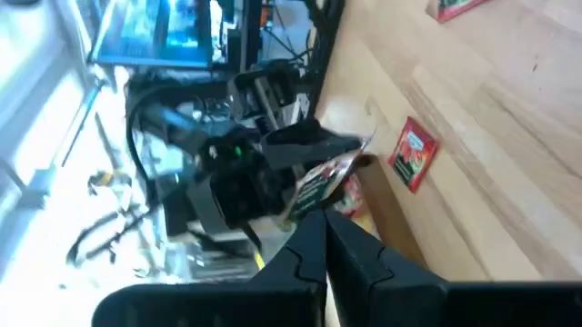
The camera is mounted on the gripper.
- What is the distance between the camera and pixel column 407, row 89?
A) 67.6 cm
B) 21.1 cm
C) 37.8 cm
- C)
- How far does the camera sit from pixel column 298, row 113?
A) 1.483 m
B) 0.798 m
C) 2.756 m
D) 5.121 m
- B)
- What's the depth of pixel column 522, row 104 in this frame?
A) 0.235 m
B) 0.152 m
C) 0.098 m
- A)
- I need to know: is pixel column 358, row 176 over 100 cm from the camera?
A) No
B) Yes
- A)
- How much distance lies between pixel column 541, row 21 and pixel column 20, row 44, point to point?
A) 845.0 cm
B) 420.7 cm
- B)
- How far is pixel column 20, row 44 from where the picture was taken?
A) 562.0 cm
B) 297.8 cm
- B)
